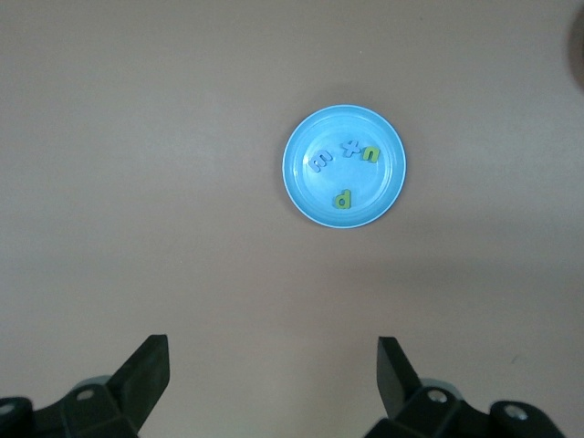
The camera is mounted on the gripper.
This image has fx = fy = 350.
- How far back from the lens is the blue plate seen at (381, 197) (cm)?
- roughly 58.8 centimeters
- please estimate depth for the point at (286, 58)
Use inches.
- roughly 22.8 inches
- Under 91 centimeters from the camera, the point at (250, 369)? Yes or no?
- yes
